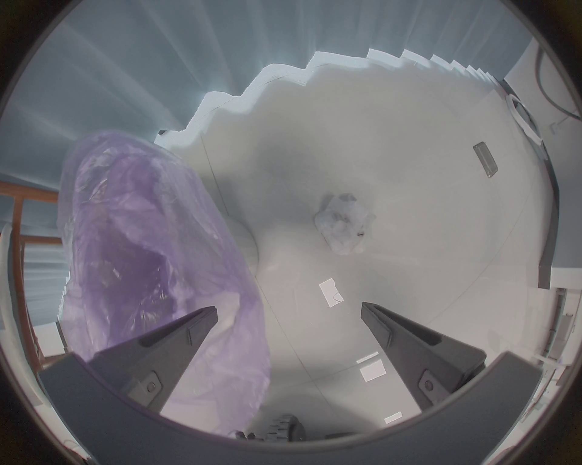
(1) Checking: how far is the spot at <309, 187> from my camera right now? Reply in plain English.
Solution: The distance from the camera to the spot at <309, 187> is 0.332 m.
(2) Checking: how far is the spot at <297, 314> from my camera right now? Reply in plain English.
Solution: The distance from the camera to the spot at <297, 314> is 0.312 m.
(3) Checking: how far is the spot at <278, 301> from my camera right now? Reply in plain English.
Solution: The distance from the camera to the spot at <278, 301> is 0.319 m.
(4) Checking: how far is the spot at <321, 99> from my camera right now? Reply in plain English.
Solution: The distance from the camera to the spot at <321, 99> is 0.354 m.
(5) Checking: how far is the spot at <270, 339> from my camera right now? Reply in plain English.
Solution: The distance from the camera to the spot at <270, 339> is 0.313 m.
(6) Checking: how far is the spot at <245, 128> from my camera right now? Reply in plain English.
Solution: The distance from the camera to the spot at <245, 128> is 0.367 m.
